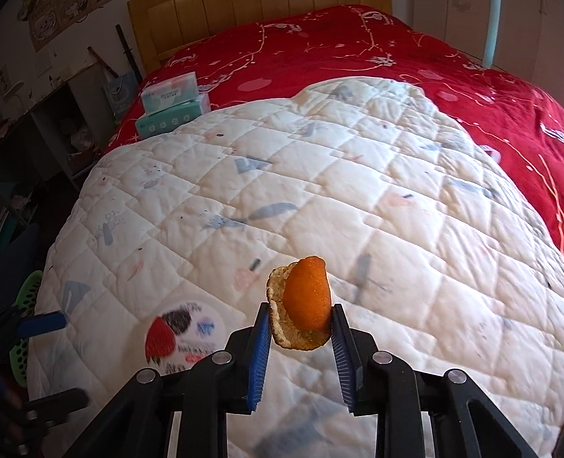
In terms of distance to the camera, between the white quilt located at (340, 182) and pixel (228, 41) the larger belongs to pixel (228, 41).
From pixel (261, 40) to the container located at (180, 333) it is 50.5 inches.
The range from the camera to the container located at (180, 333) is 6.9 inches.
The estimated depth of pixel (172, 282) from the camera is 9.0 inches.
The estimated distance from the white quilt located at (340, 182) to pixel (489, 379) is 9.9 inches.
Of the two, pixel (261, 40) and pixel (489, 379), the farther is pixel (261, 40).
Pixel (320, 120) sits 15.5 inches from the camera.
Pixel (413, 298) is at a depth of 7.2 inches.
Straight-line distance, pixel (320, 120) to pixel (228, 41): 41.5 inches.
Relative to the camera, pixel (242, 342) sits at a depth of 3.4 inches.
